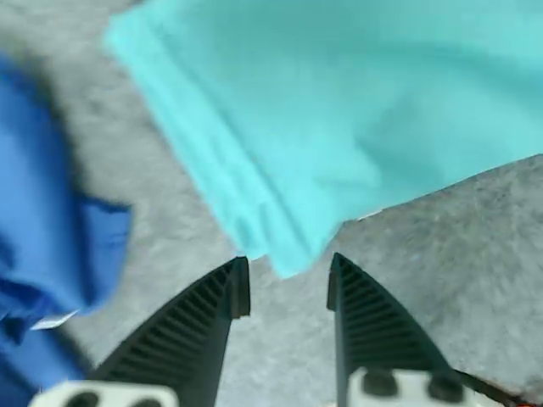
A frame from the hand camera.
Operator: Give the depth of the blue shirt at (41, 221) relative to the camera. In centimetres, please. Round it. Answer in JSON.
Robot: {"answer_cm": 19}
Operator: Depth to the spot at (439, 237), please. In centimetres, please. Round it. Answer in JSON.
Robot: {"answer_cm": 21}
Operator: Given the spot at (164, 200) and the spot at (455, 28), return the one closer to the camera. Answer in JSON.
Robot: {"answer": "spot at (455, 28)"}
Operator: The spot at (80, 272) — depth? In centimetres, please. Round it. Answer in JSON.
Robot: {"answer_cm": 20}
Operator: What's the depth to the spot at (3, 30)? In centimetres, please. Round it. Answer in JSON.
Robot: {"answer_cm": 19}
